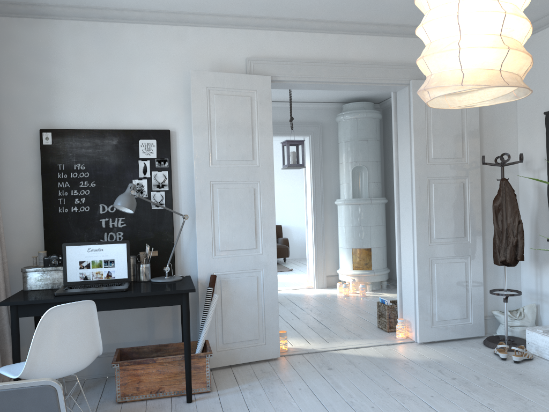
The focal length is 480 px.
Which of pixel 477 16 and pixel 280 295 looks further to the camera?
pixel 280 295

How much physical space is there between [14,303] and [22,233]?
0.88m

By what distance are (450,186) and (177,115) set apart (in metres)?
2.46

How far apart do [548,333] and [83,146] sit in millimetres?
3885

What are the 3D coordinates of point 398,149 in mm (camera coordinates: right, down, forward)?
(1183, -620, 4550)

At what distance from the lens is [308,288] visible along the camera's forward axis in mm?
7251

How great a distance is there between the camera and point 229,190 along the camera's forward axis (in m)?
3.78

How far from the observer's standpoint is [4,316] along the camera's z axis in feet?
10.7

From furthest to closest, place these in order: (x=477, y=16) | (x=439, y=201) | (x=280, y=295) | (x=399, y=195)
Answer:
(x=280, y=295) > (x=399, y=195) > (x=439, y=201) > (x=477, y=16)

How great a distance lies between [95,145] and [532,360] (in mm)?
3786

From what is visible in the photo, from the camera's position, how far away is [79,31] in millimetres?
3644

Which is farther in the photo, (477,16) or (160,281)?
(160,281)

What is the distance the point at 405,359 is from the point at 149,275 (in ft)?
7.05

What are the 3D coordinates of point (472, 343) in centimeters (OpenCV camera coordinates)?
(176, 114, 422)

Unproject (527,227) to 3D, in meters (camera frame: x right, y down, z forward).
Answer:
(2.37, 0.12, 4.45)

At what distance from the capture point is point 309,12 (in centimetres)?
381

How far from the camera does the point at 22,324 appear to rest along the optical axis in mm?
3578

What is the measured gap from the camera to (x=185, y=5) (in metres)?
3.59

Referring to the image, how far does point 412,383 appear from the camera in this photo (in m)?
3.34

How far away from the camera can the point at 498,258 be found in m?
4.08

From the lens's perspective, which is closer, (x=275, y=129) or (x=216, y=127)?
(x=216, y=127)

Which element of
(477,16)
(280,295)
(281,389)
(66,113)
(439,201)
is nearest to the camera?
(477,16)

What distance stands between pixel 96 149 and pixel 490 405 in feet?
10.7
